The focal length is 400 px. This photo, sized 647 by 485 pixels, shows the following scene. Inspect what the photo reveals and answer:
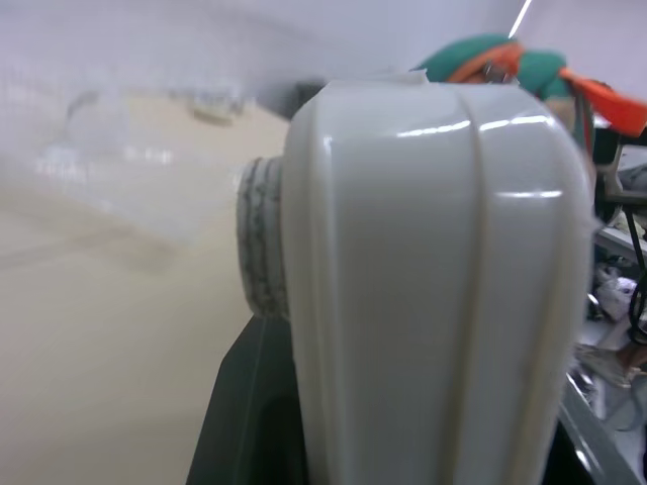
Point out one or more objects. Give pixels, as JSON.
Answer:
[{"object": "white box", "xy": [435, 284]}]

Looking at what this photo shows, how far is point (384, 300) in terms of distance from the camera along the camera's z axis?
0.173 feet
